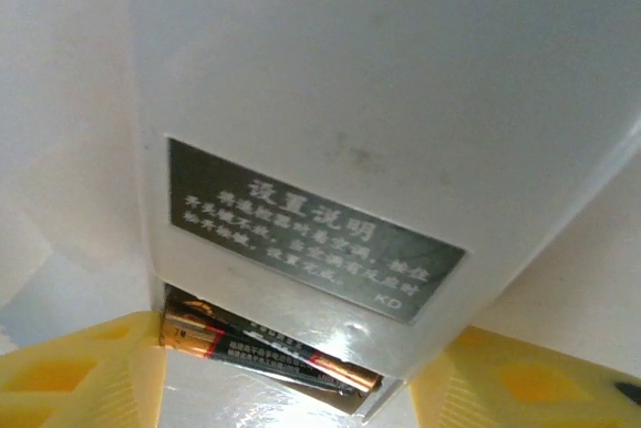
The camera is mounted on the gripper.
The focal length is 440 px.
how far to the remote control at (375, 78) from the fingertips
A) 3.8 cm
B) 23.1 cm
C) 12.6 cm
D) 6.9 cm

D)

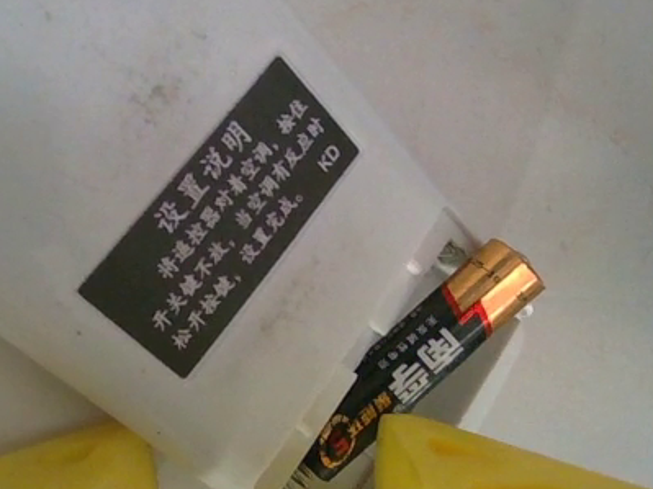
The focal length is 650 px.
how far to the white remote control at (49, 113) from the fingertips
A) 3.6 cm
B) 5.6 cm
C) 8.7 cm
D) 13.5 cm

B)

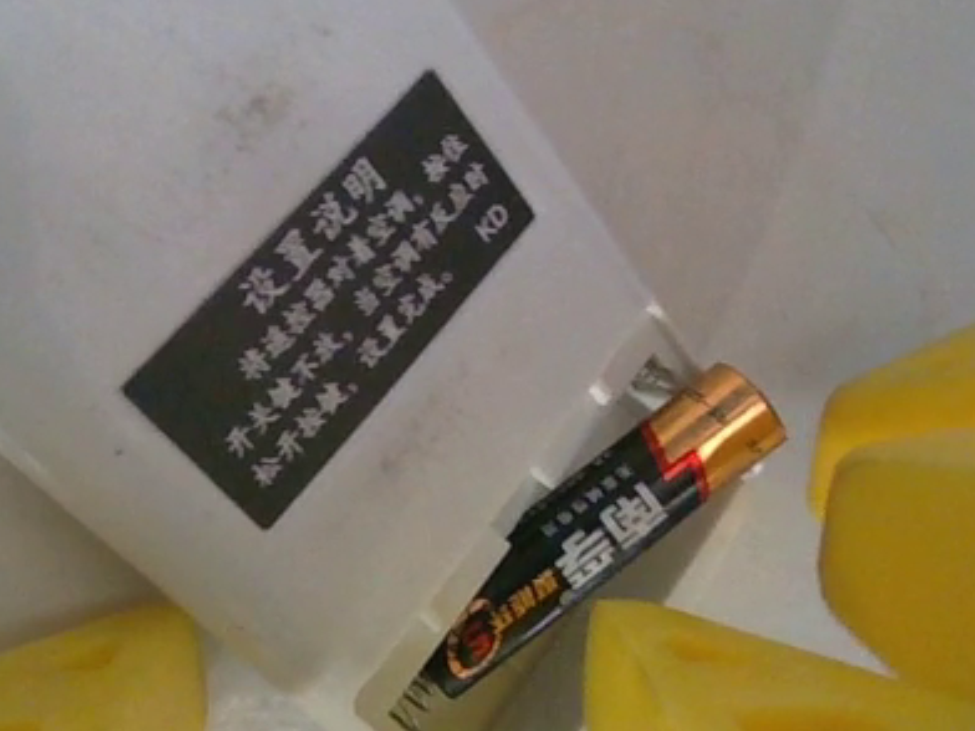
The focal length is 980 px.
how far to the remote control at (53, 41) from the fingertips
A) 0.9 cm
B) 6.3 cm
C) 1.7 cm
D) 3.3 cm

B)

